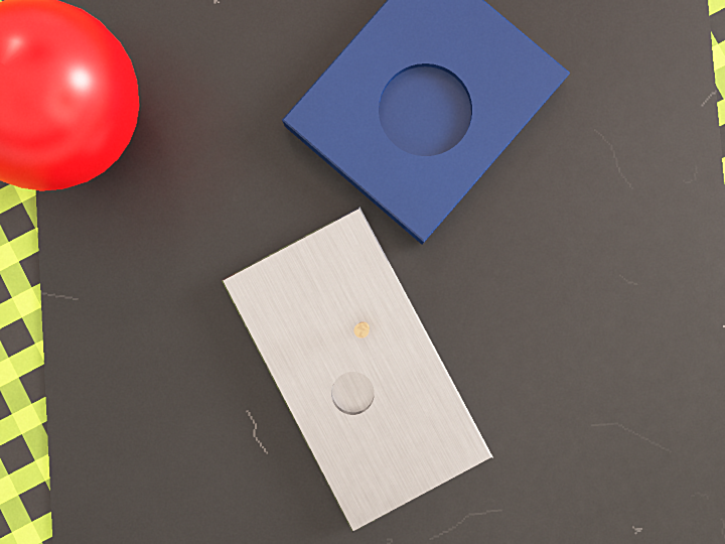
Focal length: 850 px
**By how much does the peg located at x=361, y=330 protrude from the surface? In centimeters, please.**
Approx. 4 cm.

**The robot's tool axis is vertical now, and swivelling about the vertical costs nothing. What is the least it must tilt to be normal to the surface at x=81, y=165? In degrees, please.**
Approx. 75°.

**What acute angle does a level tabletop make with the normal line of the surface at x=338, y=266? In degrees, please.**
Approx. 90°.

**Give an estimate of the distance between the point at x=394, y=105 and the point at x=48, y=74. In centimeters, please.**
Approx. 11 cm.

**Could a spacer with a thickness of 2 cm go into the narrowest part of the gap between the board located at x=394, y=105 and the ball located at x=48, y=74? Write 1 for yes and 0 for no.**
1

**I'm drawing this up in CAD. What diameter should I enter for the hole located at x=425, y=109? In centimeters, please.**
Approx. 3 cm.

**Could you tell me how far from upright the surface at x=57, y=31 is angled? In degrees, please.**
Approx. 53°.

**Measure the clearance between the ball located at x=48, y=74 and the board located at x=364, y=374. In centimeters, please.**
Approx. 5 cm.

